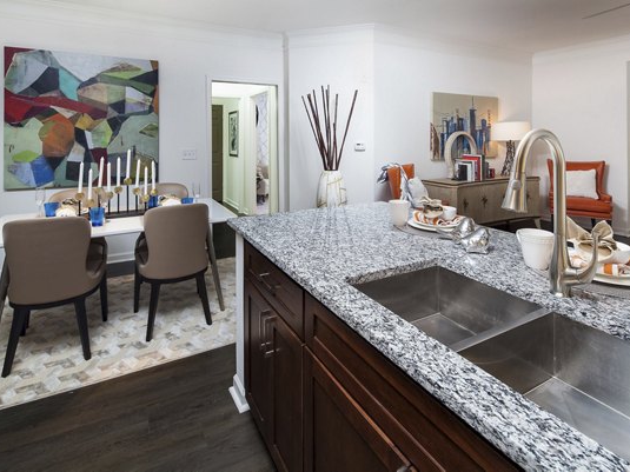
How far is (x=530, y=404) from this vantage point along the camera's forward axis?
56 centimetres

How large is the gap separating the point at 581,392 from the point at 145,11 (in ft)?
14.3

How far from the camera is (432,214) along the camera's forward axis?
167 cm

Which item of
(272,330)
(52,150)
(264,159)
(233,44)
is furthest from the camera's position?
(264,159)

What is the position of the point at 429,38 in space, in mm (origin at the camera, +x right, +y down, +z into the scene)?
(1404, -2437, 4821)

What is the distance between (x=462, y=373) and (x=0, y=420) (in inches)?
81.4

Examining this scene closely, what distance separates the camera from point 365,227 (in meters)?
1.73

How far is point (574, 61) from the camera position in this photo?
5.48 m

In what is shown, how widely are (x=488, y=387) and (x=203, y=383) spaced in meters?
1.75

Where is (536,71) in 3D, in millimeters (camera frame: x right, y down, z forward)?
(3315, -2472, 5917)

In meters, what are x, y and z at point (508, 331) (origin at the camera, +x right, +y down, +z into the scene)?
(0.42, 0.21, 0.85)

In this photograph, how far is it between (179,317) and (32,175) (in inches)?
84.8

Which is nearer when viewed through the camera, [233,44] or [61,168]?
[61,168]

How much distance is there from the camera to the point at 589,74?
5.37 metres

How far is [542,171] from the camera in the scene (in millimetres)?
6015

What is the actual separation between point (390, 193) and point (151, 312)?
3.17m

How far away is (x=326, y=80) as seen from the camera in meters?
4.51

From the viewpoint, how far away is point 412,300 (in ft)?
3.98

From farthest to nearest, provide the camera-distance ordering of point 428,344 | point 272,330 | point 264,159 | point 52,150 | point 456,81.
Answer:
point 264,159, point 456,81, point 52,150, point 272,330, point 428,344

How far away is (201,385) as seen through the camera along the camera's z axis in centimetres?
200

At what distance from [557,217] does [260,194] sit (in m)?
6.84

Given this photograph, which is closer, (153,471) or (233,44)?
(153,471)

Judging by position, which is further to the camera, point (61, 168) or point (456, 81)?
point (456, 81)
